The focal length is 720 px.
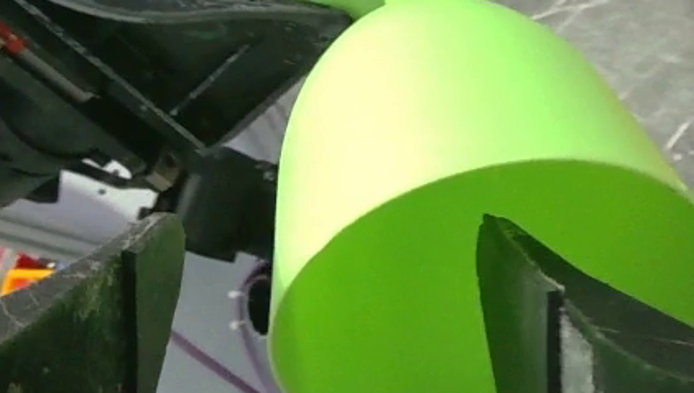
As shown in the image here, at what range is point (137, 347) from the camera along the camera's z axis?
4.92 inches

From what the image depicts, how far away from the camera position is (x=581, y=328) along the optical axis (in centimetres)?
8.5

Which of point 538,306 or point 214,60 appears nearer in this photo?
point 538,306

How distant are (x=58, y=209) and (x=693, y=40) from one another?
72.7 cm

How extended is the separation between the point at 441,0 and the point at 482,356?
8.5 cm

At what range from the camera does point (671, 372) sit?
6.2 cm

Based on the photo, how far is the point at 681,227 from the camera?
0.138m

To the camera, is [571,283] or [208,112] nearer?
[571,283]

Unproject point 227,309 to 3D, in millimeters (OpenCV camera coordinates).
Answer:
(-118, 111, 720)

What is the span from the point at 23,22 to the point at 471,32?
0.167 meters

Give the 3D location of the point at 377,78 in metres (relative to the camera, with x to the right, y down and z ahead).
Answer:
(0.006, -0.025, 0.149)

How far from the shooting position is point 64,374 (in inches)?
3.73

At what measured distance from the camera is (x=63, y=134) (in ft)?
0.949

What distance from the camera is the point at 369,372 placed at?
0.155 m

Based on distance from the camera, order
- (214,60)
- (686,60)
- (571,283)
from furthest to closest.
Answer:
(686,60) > (214,60) > (571,283)

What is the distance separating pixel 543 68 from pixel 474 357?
6.6cm

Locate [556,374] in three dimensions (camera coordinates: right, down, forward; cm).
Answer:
(2.8, 2.3, 9.6)

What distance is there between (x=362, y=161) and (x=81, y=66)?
0.165 meters

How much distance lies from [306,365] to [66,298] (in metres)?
0.059

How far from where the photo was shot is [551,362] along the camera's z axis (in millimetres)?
99

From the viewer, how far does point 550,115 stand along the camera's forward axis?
130 millimetres

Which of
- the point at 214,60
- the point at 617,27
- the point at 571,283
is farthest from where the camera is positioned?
the point at 617,27
